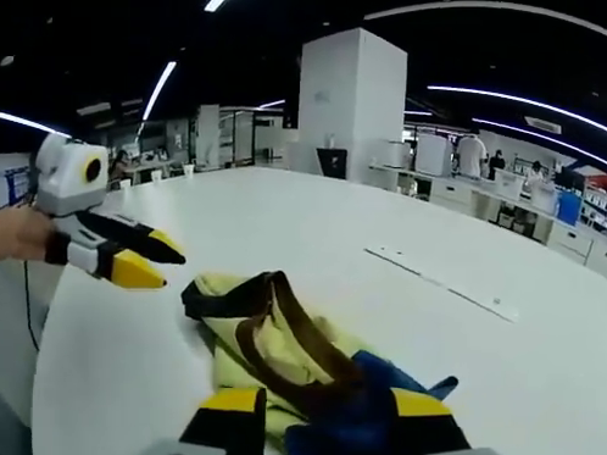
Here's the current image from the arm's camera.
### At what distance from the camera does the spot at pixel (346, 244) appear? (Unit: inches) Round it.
It's about 20 in away.

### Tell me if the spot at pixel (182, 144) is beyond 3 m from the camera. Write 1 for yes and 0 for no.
1

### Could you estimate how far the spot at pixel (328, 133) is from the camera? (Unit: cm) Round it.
About 298 cm from the camera.

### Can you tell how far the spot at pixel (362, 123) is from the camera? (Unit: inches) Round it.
I'd estimate 109 in.

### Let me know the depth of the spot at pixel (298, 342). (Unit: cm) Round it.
Roughly 18 cm from the viewpoint.

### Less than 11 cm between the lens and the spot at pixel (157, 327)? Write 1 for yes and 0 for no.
0

